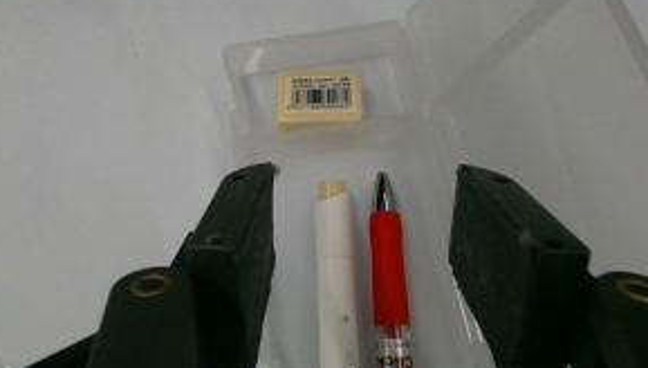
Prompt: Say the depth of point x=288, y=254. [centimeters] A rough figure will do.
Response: 18 cm.

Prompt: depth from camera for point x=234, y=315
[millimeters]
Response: 75 mm.

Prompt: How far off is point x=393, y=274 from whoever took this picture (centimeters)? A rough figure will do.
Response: 16 cm.

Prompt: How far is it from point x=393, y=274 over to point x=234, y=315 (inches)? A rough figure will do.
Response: 4 in.

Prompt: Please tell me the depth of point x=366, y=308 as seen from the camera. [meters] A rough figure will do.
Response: 0.17 m.

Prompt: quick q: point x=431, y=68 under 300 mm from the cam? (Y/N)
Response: Y.

